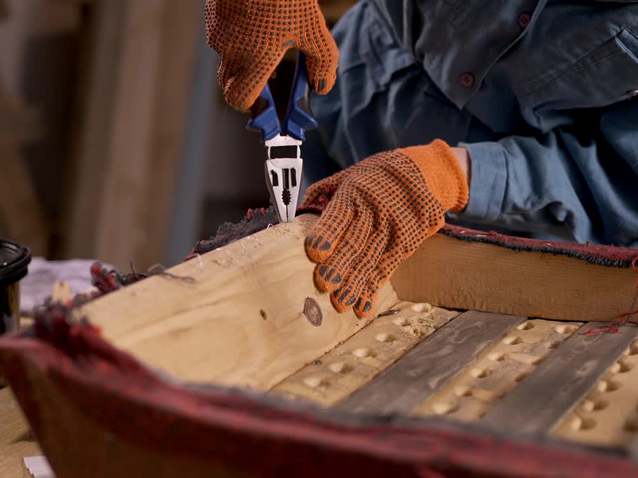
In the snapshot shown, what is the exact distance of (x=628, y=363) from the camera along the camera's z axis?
74 centimetres

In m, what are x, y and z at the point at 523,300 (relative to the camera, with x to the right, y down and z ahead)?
(0.23, 0.07, 0.87)

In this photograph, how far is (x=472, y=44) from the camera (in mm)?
1027

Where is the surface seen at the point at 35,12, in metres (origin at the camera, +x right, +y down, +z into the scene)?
(-0.91, -0.72, 2.40)

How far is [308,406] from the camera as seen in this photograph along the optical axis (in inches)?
18.0

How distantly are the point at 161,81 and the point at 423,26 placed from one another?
4.56 ft

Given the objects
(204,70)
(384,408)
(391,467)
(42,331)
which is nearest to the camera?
(391,467)

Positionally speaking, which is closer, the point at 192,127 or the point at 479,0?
the point at 479,0

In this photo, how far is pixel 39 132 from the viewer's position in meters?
2.48

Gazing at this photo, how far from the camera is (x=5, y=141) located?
237 cm

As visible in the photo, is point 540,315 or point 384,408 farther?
point 540,315

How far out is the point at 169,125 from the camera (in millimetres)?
2319

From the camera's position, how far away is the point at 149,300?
23.2 inches

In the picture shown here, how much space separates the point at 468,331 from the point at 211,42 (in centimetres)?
42

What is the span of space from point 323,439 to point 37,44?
2.35m

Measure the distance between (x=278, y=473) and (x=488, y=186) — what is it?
62 centimetres

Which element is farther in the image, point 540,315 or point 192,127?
point 192,127

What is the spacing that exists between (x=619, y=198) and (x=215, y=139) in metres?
1.74

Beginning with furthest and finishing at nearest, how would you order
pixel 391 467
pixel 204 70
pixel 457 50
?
1. pixel 204 70
2. pixel 457 50
3. pixel 391 467

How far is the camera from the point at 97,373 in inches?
18.6

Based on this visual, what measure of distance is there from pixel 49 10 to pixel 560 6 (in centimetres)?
190

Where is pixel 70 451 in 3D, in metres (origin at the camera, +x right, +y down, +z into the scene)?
(-0.17, 0.15, 0.51)

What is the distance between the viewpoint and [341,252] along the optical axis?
2.63 ft
